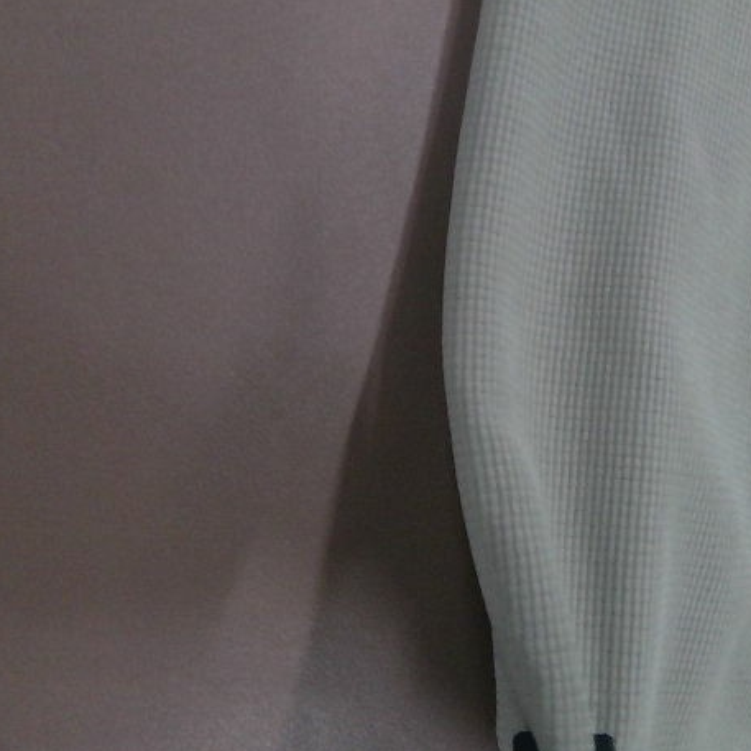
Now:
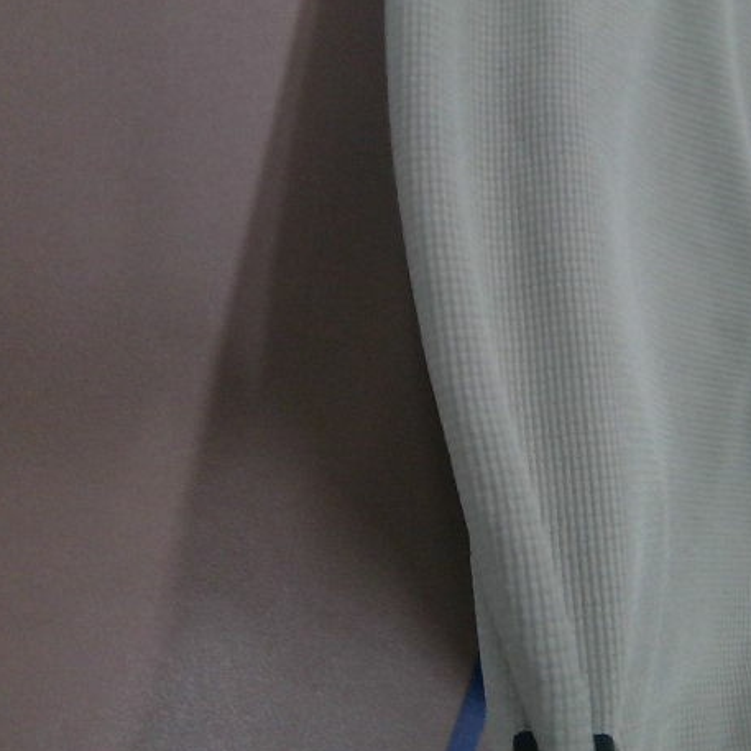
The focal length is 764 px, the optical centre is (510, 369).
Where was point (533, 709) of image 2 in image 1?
moved
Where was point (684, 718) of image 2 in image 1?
out of view
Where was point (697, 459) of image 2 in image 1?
out of view
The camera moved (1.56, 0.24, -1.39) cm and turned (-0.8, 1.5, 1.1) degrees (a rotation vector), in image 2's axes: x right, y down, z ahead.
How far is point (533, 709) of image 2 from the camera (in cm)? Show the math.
In image 1: it moved, so can't triangulate
Estimated depth ~ 14.8 cm
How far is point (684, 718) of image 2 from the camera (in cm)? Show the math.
In image 1: out of view, so can't triangulate
Estimated depth ~ 23.9 cm
